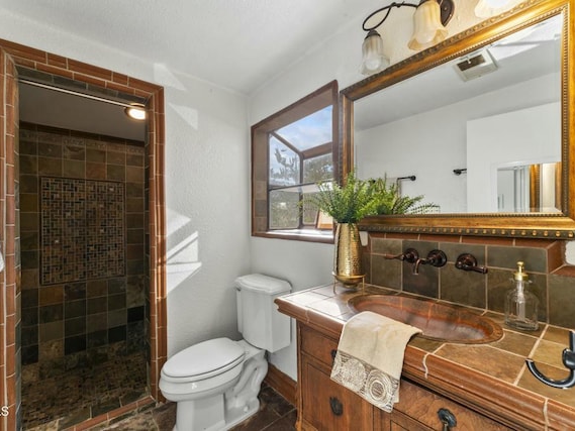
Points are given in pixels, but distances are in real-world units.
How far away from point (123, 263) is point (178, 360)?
65.4 inches

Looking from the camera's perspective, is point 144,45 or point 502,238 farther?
point 144,45

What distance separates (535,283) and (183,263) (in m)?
1.82

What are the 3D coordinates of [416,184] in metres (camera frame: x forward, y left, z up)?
(1.12, -0.56, 0.13)

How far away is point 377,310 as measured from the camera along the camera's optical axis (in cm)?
106

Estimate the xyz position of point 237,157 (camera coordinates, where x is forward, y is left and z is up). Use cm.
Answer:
(210, 40, 47)

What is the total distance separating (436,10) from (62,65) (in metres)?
1.84

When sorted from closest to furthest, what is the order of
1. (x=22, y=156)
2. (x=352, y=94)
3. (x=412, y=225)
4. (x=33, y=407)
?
1. (x=412, y=225)
2. (x=352, y=94)
3. (x=33, y=407)
4. (x=22, y=156)

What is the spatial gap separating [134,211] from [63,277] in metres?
0.85

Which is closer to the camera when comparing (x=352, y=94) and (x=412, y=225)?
(x=412, y=225)

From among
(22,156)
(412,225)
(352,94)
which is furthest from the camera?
(22,156)

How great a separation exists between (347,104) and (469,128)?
59cm

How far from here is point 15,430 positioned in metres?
1.28

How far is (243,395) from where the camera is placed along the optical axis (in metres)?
1.66

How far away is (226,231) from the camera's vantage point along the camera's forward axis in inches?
80.6

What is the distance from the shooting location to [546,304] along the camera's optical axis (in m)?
0.79

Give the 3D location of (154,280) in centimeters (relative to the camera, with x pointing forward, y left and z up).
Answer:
(170, 87, -42)

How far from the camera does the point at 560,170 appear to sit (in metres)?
0.78

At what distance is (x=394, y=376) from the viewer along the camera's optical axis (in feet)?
2.14

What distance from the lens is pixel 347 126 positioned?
135cm

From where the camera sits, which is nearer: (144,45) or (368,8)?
(368,8)

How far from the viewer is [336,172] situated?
142 centimetres

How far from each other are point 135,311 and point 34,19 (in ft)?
8.28
